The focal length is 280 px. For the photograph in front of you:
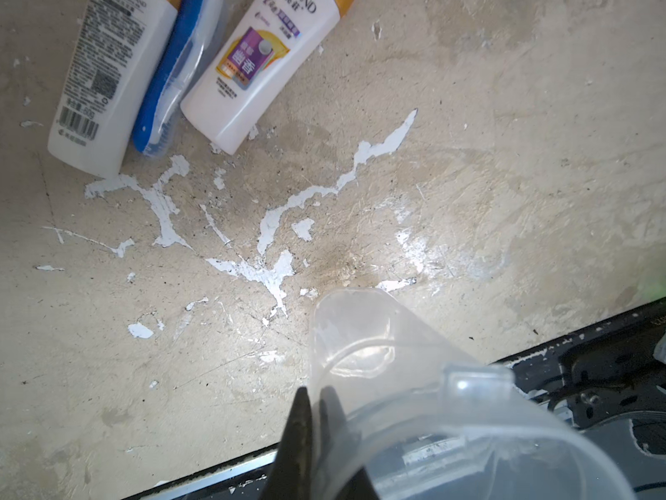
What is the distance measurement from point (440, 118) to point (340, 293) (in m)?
0.136

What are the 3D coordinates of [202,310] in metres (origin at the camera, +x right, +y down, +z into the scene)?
(-0.098, 0.042, 0.203)

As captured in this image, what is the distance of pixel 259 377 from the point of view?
221 mm

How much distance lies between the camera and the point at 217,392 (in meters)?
0.219

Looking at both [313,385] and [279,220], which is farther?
[313,385]

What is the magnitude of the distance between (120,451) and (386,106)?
0.323 metres

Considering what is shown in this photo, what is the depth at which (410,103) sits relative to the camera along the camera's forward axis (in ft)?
0.635

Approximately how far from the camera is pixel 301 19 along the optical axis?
6.03 inches

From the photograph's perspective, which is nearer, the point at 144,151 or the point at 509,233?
the point at 144,151

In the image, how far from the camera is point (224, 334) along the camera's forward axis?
0.688 feet

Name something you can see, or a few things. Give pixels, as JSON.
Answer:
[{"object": "clear tumbler", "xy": [413, 389]}]

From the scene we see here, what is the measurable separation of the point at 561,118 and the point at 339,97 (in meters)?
0.160

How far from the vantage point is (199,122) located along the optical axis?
0.155 meters

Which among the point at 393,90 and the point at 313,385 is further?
the point at 313,385

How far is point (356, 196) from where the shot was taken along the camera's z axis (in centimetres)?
20.1

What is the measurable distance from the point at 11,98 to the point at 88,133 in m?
0.069

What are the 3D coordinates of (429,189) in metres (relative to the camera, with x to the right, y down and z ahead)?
(0.069, -0.041, 0.208)

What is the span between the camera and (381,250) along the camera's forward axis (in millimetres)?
213
